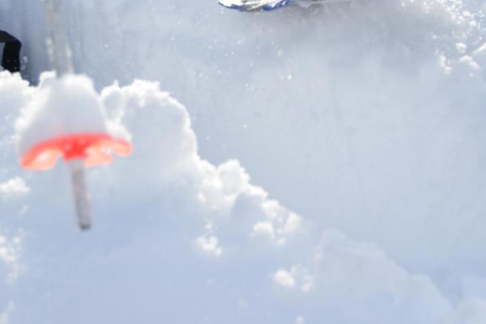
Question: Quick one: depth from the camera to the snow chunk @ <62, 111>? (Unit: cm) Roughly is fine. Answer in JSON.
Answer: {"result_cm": 79}

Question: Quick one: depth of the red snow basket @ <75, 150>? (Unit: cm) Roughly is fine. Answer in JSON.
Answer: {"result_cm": 80}

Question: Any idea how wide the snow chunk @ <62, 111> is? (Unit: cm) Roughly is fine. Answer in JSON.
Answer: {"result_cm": 6}

